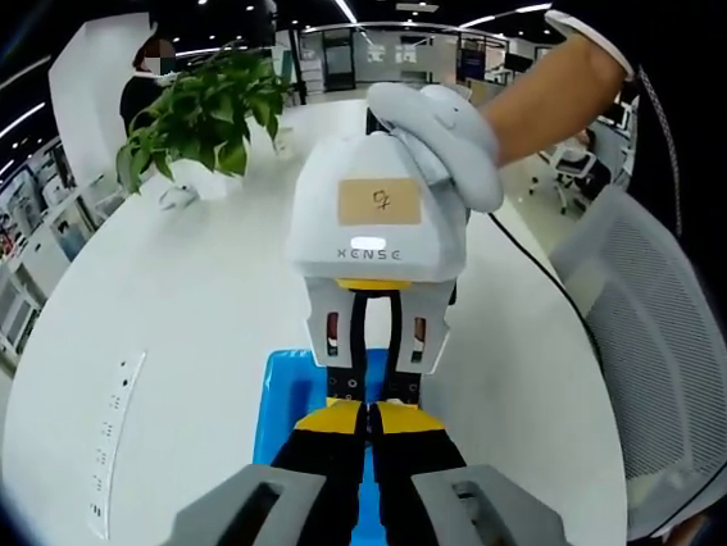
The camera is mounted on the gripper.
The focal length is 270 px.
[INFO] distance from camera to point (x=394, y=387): 150 millimetres
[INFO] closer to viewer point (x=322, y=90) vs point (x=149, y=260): point (x=149, y=260)
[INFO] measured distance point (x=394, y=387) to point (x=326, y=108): 1443 millimetres
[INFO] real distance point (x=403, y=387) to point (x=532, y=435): 160 millimetres
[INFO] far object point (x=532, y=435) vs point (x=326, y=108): point (x=326, y=108)
